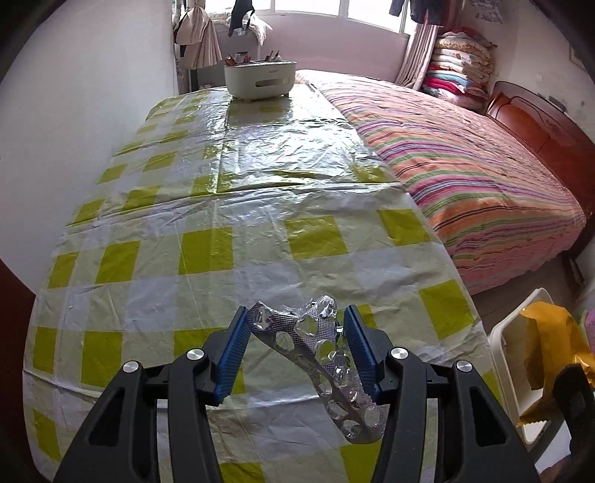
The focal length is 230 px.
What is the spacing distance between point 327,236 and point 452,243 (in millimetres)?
221

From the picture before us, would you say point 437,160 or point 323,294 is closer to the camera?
point 323,294

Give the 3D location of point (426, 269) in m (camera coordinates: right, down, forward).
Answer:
(0.136, 0.018, 0.215)

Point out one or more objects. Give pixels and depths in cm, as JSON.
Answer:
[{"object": "crumpled silver blister pack", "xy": [316, 357], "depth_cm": 10.9}, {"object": "counter", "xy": [231, 208], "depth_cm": 25.2}]

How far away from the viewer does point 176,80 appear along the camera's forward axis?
3.292 feet

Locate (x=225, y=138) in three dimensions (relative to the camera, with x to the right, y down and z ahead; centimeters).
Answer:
(-13.6, -21.4, 37.4)

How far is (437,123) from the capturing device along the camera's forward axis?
591 millimetres

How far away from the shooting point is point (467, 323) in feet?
0.574

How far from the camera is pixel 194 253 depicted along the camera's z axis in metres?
0.211

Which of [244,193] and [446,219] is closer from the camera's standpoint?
[244,193]

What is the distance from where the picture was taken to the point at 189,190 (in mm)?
271

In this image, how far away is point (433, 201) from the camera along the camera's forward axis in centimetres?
31.9

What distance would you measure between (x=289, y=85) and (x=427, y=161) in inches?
18.01

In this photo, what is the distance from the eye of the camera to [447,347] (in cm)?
16.0

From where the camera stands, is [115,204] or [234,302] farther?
[115,204]

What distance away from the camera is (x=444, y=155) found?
0.404 m

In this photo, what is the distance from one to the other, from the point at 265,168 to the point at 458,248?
0.334 meters

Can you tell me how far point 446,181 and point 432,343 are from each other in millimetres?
303
